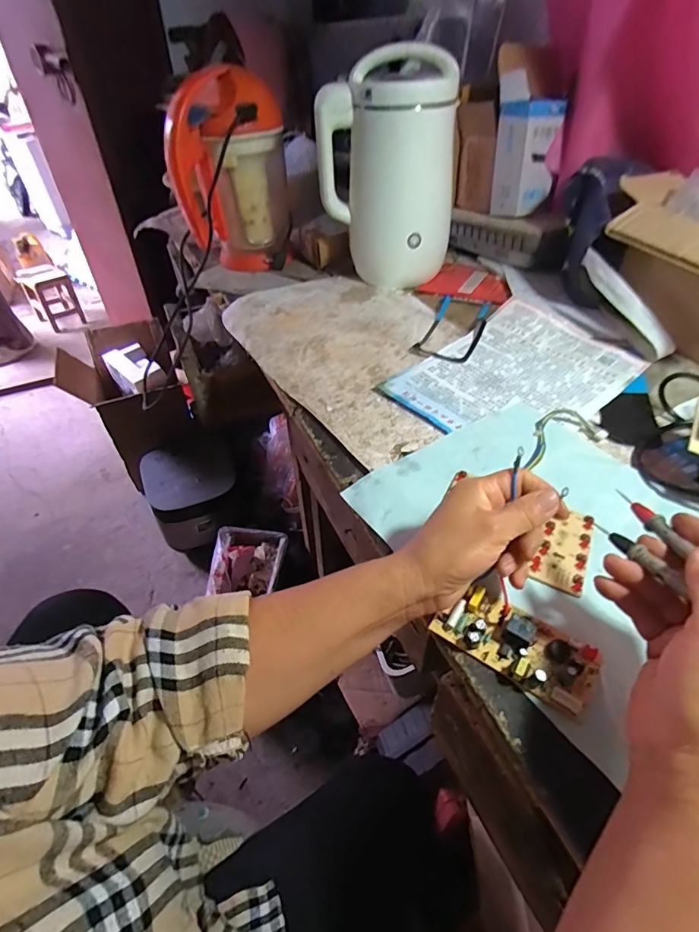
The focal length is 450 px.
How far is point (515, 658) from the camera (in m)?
0.31
